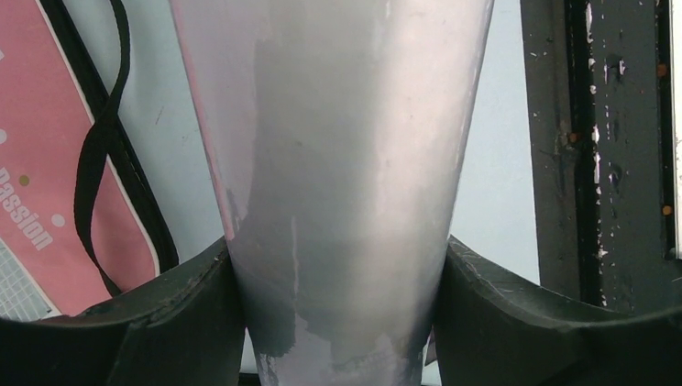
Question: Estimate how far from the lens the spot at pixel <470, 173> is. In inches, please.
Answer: Roughly 11.1 in from the viewpoint.

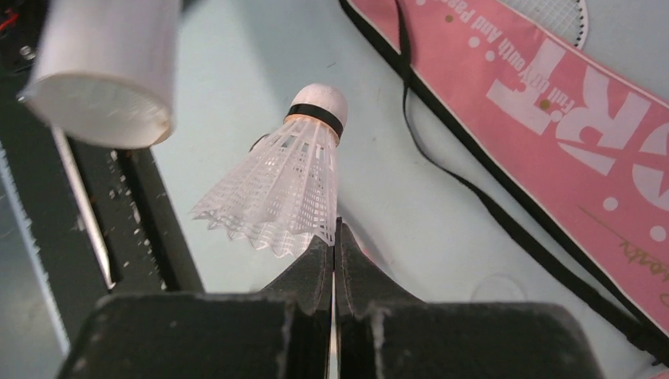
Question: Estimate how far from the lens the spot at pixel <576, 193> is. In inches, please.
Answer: Roughly 15.4 in from the viewpoint.

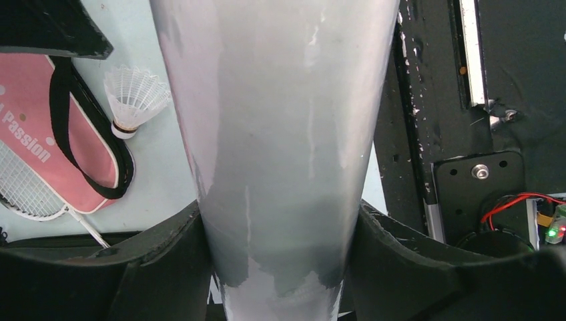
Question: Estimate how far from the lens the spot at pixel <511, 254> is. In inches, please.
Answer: Roughly 9.0 in from the viewpoint.

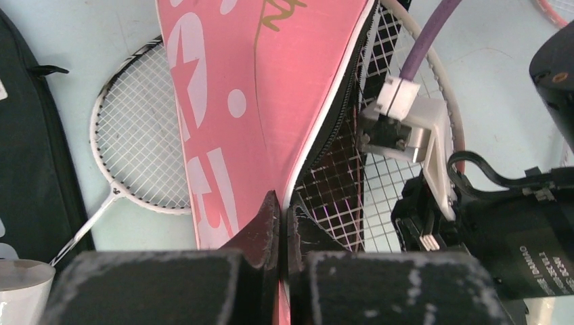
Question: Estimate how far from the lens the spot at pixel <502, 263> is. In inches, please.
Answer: Roughly 5.6 in from the viewpoint.

